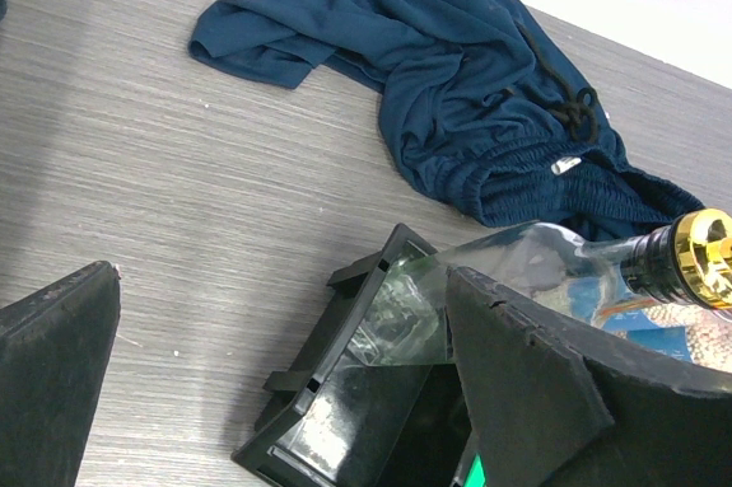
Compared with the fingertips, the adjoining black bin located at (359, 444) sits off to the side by 5.2 centimeters right.
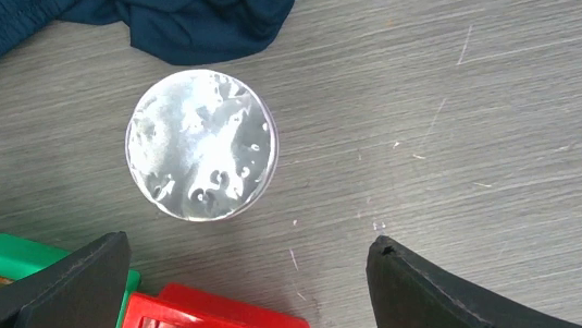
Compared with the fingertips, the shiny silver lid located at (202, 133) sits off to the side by 1.5 centimeters left.
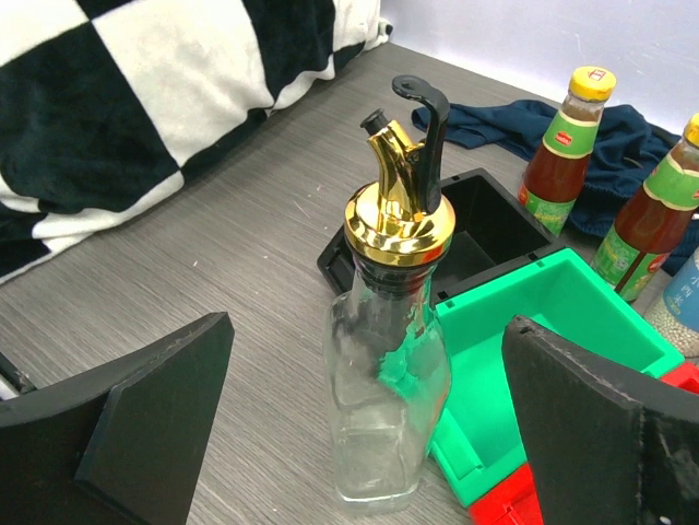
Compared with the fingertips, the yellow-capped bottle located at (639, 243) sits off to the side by 22.5 centimeters right.
